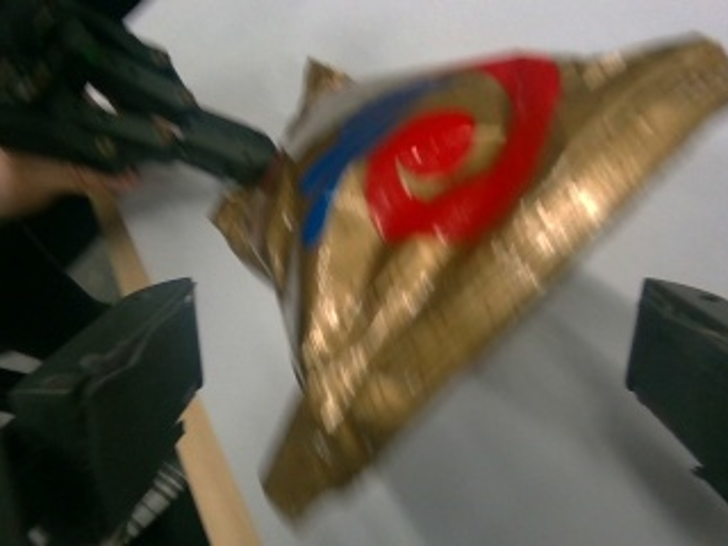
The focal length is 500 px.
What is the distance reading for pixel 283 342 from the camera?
0.192 metres

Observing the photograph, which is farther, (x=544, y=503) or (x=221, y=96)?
(x=221, y=96)

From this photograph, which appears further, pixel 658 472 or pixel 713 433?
pixel 658 472

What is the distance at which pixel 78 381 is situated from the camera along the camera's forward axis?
60 millimetres

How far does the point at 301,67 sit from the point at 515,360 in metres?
0.189

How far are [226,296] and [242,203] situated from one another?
42 millimetres

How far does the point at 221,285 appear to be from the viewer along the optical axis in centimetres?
22.2

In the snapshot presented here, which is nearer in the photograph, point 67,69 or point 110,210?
point 67,69

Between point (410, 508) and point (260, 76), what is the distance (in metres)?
0.229

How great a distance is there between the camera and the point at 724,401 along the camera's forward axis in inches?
2.78

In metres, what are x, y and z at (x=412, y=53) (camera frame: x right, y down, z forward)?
(0.022, -0.098, 0.219)

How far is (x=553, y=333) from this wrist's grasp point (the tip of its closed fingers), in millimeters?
57

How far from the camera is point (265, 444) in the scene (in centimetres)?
17.9

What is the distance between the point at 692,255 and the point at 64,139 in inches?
8.59

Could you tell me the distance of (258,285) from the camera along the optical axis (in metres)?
0.211

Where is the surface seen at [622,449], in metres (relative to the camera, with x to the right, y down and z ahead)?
(0.066, 0.045, 0.125)

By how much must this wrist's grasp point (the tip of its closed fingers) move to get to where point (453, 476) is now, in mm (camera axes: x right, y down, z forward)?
(16, 53, 31)

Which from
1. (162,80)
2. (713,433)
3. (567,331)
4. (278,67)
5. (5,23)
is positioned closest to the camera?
(713,433)

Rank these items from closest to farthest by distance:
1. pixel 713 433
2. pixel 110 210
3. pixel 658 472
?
pixel 713 433 → pixel 658 472 → pixel 110 210

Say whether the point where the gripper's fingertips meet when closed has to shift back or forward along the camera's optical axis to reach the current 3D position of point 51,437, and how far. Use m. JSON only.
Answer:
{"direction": "back", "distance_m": 0.054}

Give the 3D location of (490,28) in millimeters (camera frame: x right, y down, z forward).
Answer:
(52, -101, 203)

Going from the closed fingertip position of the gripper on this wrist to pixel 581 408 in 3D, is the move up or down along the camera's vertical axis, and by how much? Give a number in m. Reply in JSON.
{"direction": "down", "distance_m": 0.030}

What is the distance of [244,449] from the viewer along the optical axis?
7.19 inches

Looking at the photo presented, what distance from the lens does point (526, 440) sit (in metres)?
0.137

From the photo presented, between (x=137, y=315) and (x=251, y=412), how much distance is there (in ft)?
0.389

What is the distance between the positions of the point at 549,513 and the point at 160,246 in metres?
0.213

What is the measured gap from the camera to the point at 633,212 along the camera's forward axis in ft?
0.479
